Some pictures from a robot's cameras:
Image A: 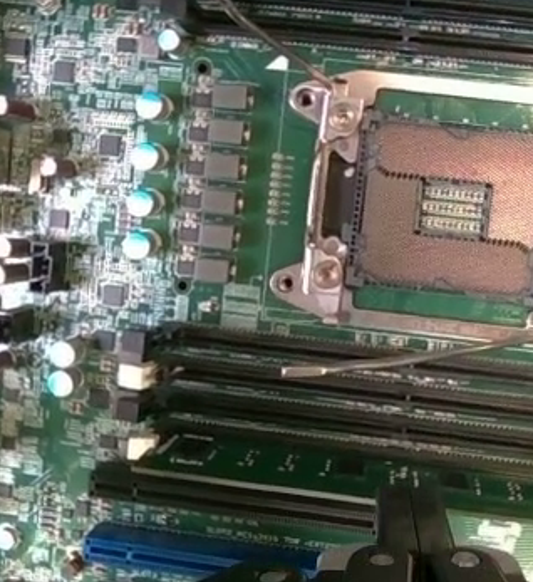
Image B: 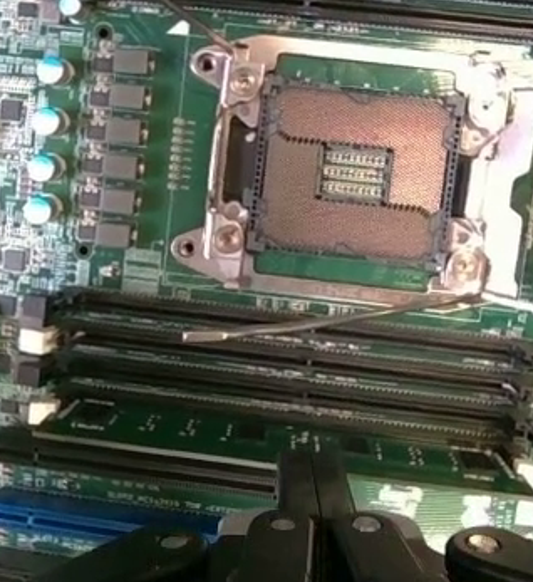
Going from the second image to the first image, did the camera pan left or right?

Left

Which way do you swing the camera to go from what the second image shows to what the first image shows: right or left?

Left

